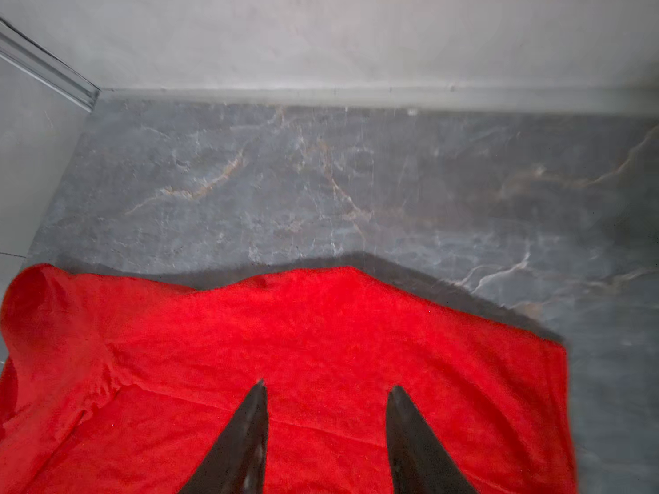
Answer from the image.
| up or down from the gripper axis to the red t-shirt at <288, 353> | down |
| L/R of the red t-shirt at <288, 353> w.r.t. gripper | left |
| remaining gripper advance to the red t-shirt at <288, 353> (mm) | 116 |
